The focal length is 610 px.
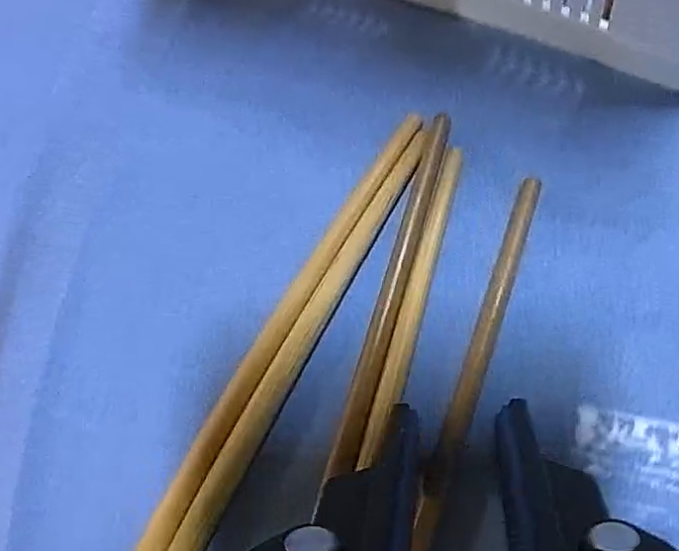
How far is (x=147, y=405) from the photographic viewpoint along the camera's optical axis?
0.486 ft

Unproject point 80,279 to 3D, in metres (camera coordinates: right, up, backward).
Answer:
(-0.073, -0.001, -0.161)

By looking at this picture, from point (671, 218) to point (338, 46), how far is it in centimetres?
9.5

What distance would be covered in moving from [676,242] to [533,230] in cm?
3.4

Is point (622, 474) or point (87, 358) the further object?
point (87, 358)

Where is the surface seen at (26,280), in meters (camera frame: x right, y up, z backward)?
(-0.095, -0.001, -0.167)

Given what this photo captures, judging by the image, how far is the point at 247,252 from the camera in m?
0.15

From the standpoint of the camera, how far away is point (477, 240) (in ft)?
0.44

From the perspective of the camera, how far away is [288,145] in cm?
15.2

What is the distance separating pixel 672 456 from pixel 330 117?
0.12 meters

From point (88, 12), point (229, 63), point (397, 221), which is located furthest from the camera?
point (88, 12)

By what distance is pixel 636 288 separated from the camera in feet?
0.41

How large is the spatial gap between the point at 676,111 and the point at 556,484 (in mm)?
96

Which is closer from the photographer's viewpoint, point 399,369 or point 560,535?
point 560,535

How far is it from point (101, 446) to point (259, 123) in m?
0.09

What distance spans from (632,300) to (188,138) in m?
0.12

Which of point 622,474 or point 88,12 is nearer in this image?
point 622,474

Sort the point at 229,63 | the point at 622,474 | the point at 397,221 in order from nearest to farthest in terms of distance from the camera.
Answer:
the point at 622,474, the point at 397,221, the point at 229,63

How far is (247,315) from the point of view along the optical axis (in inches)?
5.73

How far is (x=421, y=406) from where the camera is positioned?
13.1 cm

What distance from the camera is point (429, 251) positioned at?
136mm

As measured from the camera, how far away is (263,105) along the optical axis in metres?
0.16

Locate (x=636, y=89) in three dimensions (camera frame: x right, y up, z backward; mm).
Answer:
(71, 47, -132)
